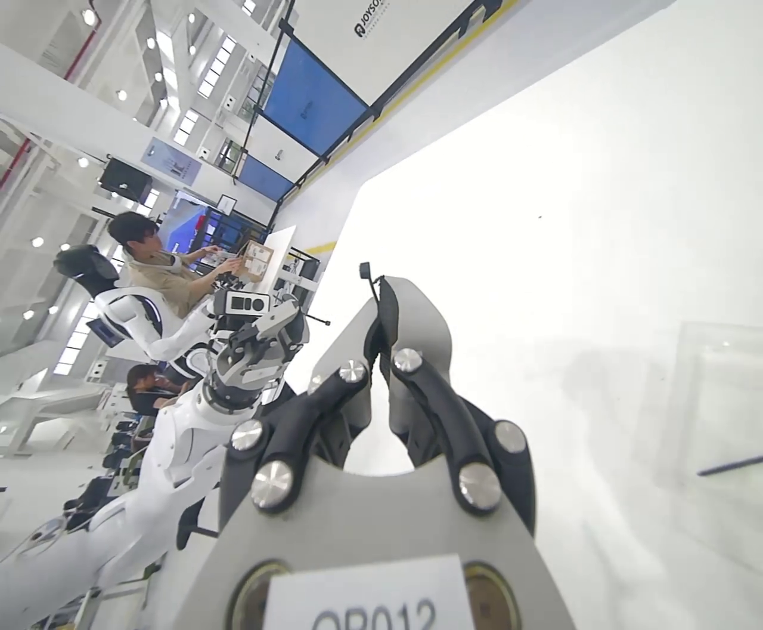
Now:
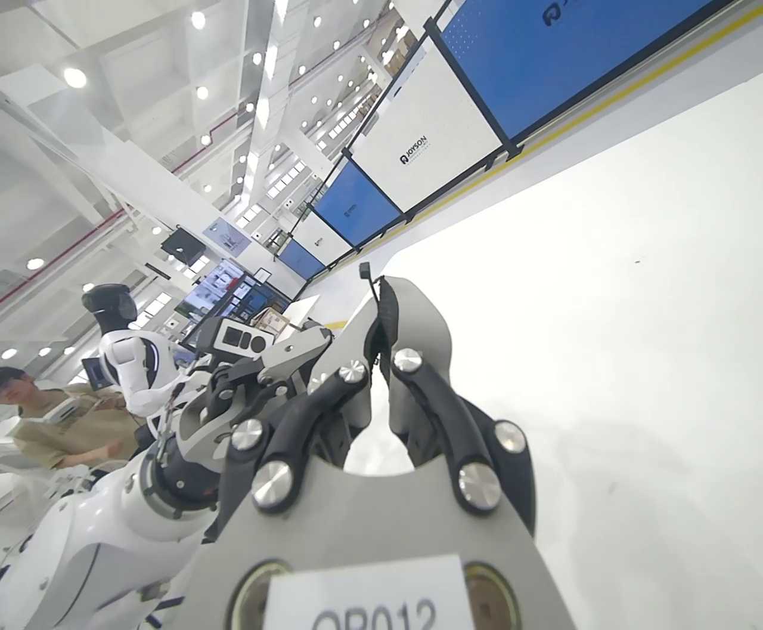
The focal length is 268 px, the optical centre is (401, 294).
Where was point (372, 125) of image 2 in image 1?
out of view
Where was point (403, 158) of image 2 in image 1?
[358, 29]
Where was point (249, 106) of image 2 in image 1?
out of view
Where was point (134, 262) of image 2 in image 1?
[75, 206]
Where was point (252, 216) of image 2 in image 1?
[190, 126]
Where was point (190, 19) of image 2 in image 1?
out of view
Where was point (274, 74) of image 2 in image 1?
out of view
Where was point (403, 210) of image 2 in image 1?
[368, 103]
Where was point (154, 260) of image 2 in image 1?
[97, 200]
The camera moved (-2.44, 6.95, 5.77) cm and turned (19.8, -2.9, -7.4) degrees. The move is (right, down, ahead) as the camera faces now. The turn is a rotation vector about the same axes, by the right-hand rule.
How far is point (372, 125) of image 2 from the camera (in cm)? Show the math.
In image 1: out of view, so can't triangulate
Depth ≈ 240.3 cm
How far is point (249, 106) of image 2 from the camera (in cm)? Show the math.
In image 1: out of view, so can't triangulate
Depth ≈ 467.1 cm
